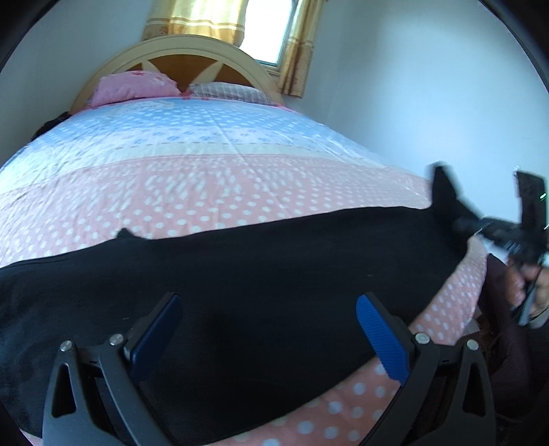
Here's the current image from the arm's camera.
bed cover pixel: 220,178
